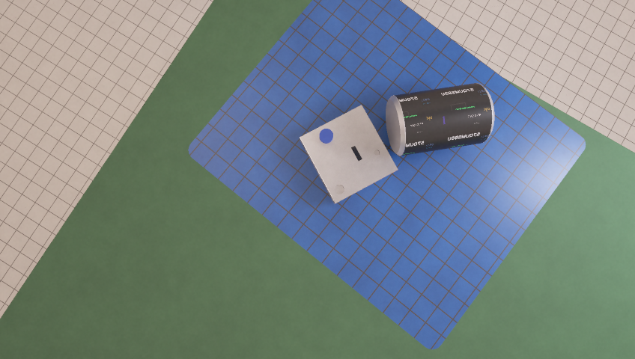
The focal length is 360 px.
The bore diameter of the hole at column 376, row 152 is 0.3 in.
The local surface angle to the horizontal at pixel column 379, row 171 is 0°.
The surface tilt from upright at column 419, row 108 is 78°.
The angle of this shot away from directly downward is 5°.
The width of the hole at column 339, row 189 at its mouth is 0.5 in.
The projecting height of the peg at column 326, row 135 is 0.3 in.
